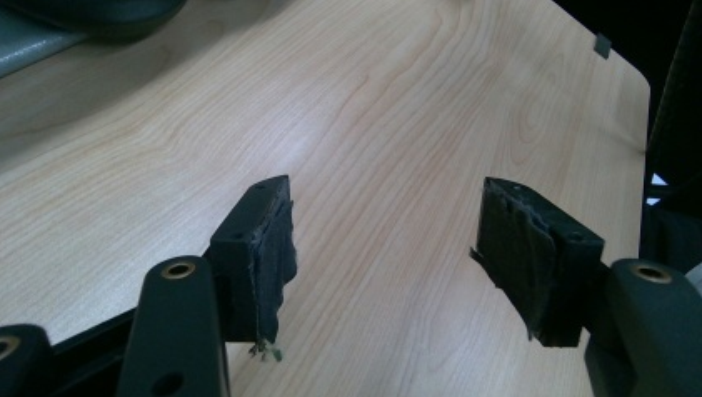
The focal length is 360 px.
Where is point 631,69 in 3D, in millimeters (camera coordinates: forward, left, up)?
(449, -350, 162)

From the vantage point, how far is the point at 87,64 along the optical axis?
18.7 centimetres

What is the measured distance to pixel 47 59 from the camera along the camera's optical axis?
0.180m

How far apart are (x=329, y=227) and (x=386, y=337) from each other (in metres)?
0.064

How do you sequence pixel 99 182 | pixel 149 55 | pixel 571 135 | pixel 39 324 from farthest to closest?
pixel 571 135 → pixel 149 55 → pixel 99 182 → pixel 39 324

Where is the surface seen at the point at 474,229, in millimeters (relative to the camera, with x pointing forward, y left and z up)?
(235, -80, -20)

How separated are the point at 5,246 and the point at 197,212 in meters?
0.071

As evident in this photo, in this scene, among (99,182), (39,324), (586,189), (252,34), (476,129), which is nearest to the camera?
(39,324)

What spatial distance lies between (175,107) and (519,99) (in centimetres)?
28.0

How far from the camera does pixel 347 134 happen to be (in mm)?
231

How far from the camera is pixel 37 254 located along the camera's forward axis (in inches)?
5.66

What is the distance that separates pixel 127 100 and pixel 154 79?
2.0 cm

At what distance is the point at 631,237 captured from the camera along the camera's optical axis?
29.6 centimetres

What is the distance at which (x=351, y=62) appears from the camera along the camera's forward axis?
263 mm

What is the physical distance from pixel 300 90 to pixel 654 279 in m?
0.207

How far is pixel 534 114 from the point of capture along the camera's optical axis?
1.055 feet

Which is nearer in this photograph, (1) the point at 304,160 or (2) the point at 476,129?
(1) the point at 304,160

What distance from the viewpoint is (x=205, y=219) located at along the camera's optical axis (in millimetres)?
175

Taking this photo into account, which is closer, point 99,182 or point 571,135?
point 99,182

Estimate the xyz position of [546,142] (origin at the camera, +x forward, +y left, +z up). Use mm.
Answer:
(310, -168, 48)

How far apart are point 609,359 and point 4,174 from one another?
0.708 ft

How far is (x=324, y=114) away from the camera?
232 mm

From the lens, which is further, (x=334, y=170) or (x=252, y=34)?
(x=252, y=34)
